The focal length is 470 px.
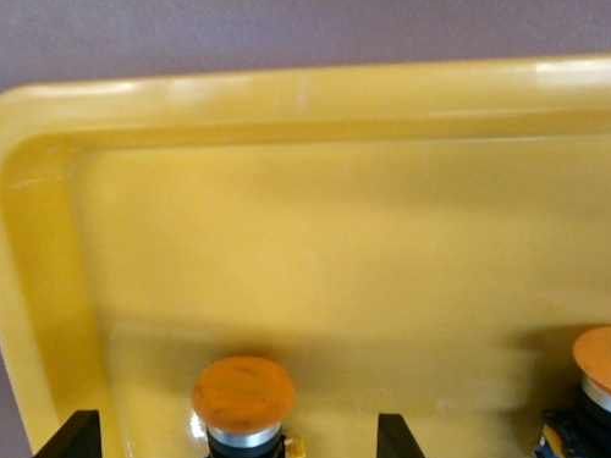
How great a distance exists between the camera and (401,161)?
166 mm

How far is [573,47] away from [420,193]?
0.208 ft

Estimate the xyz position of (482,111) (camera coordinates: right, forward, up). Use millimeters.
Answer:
(48, 134, 32)

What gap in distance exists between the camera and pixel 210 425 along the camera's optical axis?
16.6 cm

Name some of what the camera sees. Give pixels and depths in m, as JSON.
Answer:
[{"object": "round yellow-orange cap", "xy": [243, 429], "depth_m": 0.164}]

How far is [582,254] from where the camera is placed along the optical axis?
0.576 ft

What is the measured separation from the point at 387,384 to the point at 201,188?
0.110 meters

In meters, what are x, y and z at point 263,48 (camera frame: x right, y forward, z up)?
(-0.014, 0.156, 0.059)

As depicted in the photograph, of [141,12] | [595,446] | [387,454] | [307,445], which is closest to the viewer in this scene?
[387,454]

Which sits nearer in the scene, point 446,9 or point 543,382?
point 446,9

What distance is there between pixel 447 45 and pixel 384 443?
124 mm

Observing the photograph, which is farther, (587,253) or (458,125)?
(587,253)

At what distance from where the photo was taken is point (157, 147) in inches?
6.46

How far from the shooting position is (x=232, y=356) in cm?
19.3

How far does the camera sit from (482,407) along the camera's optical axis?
197 mm

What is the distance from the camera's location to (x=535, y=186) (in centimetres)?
16.8

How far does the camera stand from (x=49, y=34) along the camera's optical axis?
0.509 feet

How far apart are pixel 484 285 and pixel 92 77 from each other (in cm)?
15.9
